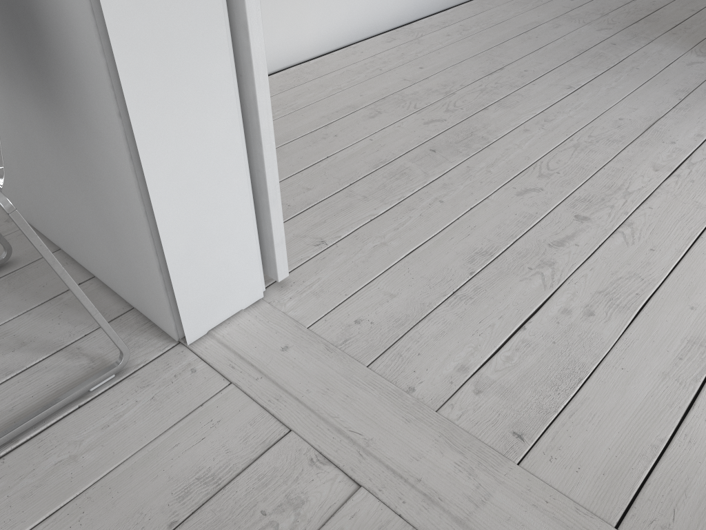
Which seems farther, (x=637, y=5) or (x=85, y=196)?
(x=637, y=5)

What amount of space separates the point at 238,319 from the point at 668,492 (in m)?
0.88

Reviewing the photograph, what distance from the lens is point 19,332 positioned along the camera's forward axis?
134 cm

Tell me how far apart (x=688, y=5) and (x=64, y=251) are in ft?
11.0

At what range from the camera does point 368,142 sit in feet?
6.71

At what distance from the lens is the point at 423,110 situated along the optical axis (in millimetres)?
2247

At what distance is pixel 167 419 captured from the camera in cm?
114

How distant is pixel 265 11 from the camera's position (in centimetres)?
249

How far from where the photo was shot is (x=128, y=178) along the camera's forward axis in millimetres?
1083

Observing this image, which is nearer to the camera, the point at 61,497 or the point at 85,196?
the point at 61,497

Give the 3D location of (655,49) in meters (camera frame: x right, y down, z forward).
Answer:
(1.35, -0.95, 2.72)

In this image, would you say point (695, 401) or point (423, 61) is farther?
point (423, 61)

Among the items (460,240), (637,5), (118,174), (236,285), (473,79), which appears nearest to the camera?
(118,174)

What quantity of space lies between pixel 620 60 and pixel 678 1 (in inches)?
43.2

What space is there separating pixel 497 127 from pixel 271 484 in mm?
1516

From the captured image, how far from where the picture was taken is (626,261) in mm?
1500

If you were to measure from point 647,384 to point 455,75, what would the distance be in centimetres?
168

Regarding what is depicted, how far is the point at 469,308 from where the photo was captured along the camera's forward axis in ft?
4.51

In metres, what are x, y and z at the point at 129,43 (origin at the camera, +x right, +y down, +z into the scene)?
(-0.34, -0.33, 0.93)

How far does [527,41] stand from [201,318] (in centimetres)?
225

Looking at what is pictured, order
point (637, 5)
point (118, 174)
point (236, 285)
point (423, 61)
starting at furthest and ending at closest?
point (637, 5)
point (423, 61)
point (236, 285)
point (118, 174)

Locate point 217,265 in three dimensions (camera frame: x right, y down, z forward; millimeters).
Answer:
(-280, 5, 1263)

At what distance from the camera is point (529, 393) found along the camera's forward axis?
1.17 meters
